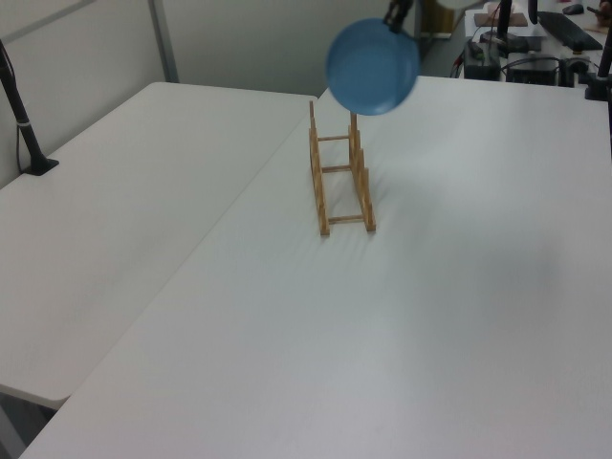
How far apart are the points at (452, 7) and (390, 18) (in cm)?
21.3
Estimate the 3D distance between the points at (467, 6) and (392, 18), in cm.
22.4
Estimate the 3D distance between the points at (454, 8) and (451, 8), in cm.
0.5
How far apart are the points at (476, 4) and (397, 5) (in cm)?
22.2
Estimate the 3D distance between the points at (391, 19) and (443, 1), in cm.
21.0
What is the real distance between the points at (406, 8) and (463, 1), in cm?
23.3
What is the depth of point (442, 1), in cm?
92.5
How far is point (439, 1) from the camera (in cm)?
92.9
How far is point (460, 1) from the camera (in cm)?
91.2
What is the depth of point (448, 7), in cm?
93.3
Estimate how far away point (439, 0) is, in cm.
92.7
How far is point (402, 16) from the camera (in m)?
1.157
